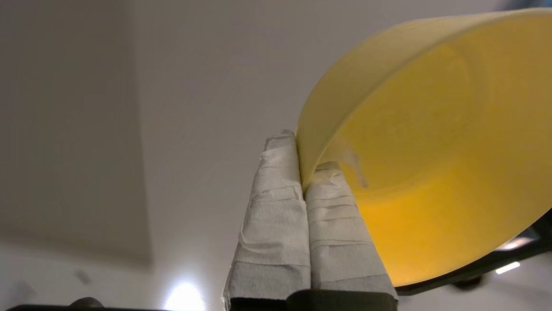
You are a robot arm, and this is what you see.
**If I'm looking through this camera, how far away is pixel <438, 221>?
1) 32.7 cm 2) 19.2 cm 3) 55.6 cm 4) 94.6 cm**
2) 19.2 cm

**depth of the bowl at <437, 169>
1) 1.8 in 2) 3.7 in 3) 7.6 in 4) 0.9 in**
3) 7.6 in

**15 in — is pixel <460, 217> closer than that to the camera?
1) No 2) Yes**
2) Yes

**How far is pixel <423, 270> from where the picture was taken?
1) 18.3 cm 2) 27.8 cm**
1) 18.3 cm

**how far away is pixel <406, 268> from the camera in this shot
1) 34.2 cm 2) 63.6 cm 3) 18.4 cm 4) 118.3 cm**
3) 18.4 cm

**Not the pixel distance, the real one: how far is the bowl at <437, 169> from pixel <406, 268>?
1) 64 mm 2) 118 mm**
1) 64 mm

